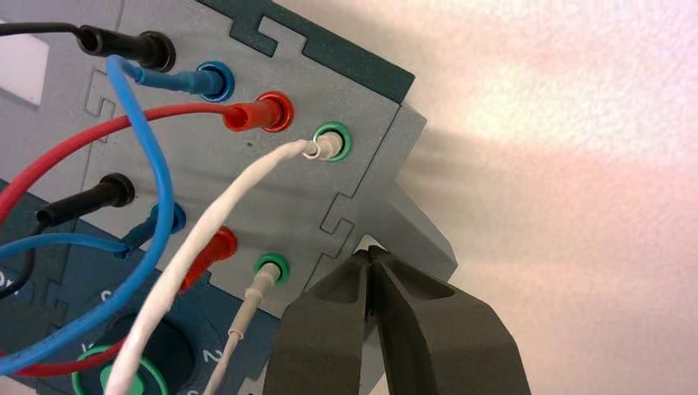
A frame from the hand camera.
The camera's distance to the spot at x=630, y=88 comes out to 0.169 m.
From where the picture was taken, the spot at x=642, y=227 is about 0.188 m away.
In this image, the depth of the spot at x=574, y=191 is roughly 0.187 m.
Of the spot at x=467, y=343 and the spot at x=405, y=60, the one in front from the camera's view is the spot at x=467, y=343.
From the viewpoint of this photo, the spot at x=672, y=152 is 0.175 m away.
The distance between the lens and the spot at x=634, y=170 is 0.180 m.
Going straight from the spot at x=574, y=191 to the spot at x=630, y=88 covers 0.055 m.
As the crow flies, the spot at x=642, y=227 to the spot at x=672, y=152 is 0.041 m.
